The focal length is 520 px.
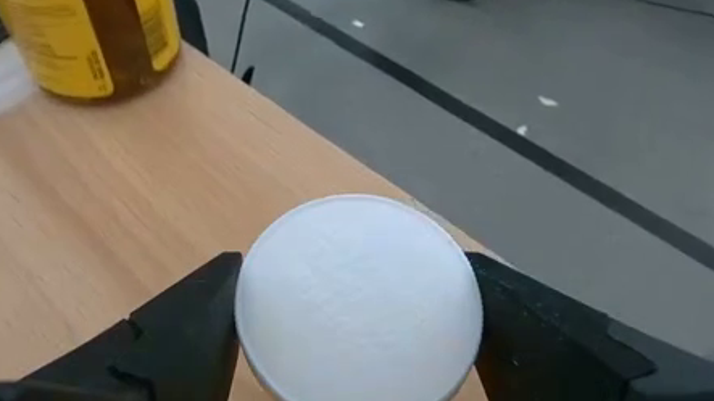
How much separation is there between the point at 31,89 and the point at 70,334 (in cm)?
13.1

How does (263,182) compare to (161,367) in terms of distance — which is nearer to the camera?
(161,367)

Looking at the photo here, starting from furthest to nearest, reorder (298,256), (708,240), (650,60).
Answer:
(650,60) > (708,240) > (298,256)

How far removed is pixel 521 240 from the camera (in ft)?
4.830

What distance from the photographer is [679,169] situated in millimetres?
1678

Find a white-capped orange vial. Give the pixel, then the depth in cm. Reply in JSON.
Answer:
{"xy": [357, 311], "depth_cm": 9.2}

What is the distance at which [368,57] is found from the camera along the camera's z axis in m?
1.891

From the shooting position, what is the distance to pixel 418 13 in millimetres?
2070

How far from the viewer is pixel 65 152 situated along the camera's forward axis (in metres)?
0.211

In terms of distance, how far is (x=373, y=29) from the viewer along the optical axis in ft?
6.533

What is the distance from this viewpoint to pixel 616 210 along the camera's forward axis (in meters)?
1.564

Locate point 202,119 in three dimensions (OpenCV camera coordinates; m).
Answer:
(-0.070, -0.036, 0.228)

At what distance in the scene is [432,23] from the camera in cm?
203.9

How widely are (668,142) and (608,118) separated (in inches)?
7.39

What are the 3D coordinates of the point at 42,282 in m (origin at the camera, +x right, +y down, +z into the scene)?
(-0.111, 0.029, 0.175)

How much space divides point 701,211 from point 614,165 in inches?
10.12

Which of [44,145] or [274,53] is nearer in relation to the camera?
[44,145]

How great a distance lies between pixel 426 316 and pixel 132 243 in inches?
5.31
